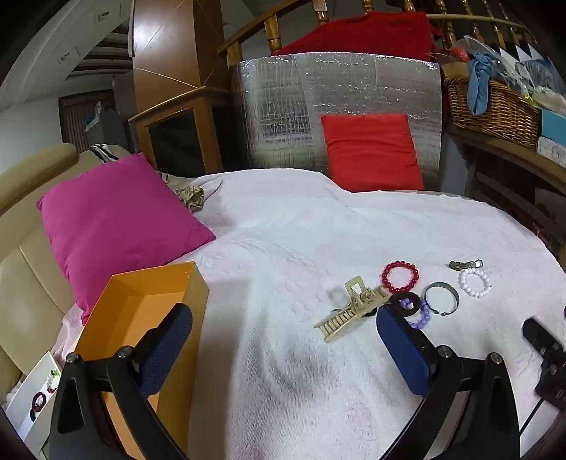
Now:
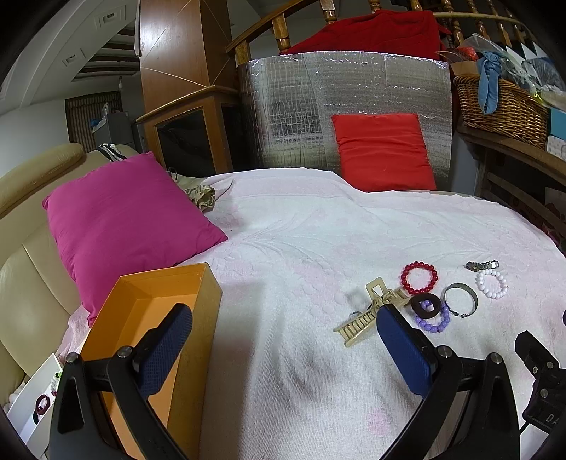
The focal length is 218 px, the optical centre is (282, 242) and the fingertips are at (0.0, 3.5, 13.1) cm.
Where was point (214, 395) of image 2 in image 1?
[202, 386]
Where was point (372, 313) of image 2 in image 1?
[351, 310]
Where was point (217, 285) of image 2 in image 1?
[204, 283]
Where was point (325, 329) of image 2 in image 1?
[306, 325]
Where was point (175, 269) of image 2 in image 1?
[165, 267]
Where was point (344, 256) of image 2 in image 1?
[328, 254]
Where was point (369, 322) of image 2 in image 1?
[348, 319]
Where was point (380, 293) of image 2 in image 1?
[359, 291]
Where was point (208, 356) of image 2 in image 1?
[195, 352]
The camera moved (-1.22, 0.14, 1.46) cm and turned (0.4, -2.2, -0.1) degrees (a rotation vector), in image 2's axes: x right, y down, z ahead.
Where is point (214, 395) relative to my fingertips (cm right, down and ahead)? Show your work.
Same point in image 1: (202, 386)
Lens distortion: too large to triangulate
Depth ≈ 19.1 cm
Right of the camera ≈ -7.6 cm
Down from the camera ≈ 17.1 cm
From the fingertips = (right, down, depth) - fingertips = (-7.6, 17.1, 19.1) - (0.0, 3.5, 13.1) = (-7.6, 13.6, 6.0) cm
Between the fingers? no
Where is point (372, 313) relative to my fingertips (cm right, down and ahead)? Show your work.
Same point in image 1: (351, 310)
Lens distortion: too large to triangulate
Depth ≈ 24.7 cm
Right of the camera ≈ 11.3 cm
Down from the camera ≈ 8.9 cm
From the fingertips = (right, down, depth) - fingertips = (11.3, 8.9, 24.7) - (0.0, 3.5, 13.1) = (11.3, 5.4, 11.6) cm
Between the fingers? no
